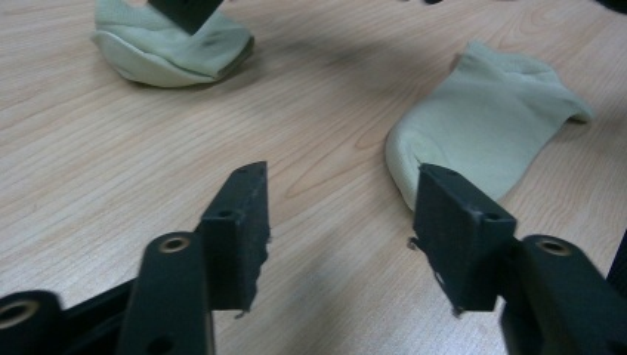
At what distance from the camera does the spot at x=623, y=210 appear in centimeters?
17.1
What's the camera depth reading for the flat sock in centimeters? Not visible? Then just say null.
19.5
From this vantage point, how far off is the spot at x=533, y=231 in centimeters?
15.5
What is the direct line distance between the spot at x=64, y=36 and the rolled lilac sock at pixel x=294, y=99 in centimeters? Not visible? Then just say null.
null
